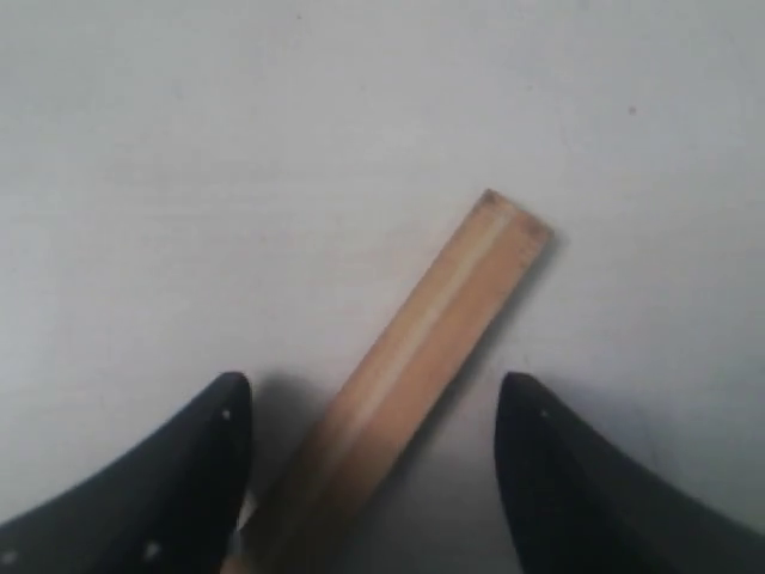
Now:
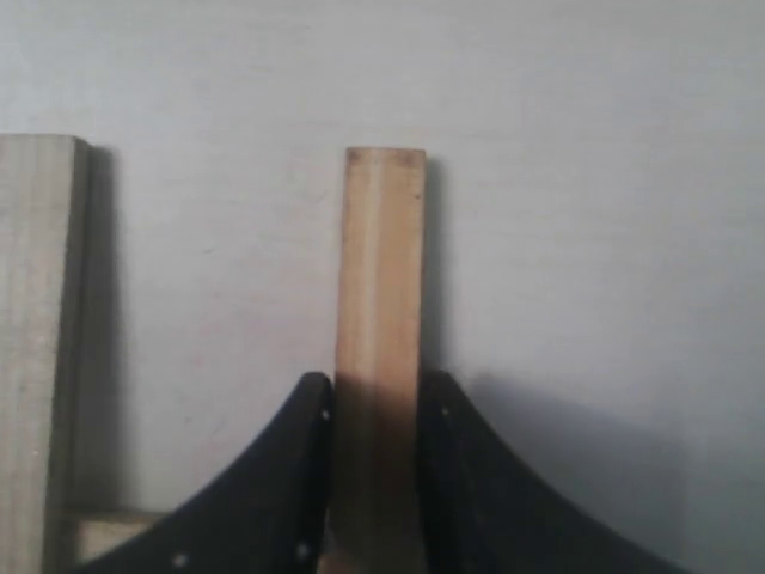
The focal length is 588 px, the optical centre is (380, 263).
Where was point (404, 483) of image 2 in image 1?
on the gripper
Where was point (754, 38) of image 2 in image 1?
out of view
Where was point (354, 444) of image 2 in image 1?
on the gripper
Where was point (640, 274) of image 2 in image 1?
out of view
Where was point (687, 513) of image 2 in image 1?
out of view
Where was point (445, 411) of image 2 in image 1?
on the gripper
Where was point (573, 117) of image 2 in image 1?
out of view
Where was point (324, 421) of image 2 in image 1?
on the gripper
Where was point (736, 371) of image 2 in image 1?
out of view
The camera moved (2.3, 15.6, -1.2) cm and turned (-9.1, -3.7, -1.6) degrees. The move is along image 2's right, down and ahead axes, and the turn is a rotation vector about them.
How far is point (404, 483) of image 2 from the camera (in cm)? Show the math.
In image 1: it moves with the camera, so can't triangulate
Depth ≈ 7.8 cm
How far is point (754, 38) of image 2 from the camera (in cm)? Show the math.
In image 1: out of view, so can't triangulate
Depth ≈ 13.5 cm
